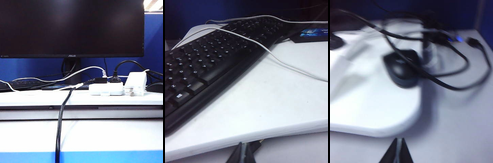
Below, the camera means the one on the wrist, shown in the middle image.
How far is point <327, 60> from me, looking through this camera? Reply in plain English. The camera sees point <327, 60> at a depth of 293 mm.
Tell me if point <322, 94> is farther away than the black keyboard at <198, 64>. no
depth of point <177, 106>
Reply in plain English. The distance between the lens and point <177, 106> is 191 mm.
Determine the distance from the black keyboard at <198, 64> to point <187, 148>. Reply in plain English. The direct distance between the black keyboard at <198, 64> and point <187, 148> works out to 128 mm.
